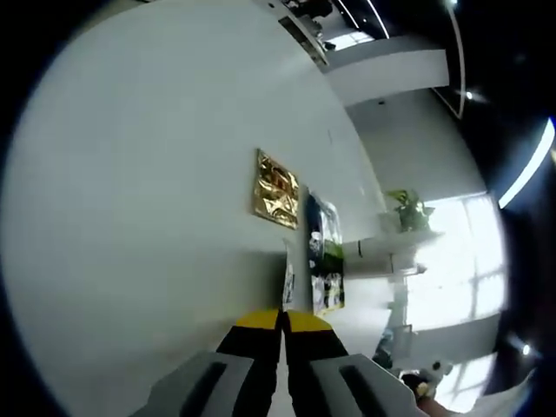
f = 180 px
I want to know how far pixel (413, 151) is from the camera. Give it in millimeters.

about 2068 mm

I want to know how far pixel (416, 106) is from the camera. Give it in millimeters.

about 2001 mm

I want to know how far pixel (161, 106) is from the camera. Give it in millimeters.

about 124 mm

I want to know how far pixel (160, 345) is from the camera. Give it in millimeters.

about 98 mm

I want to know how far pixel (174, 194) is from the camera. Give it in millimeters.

about 137 mm

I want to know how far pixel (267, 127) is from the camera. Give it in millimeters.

about 264 mm

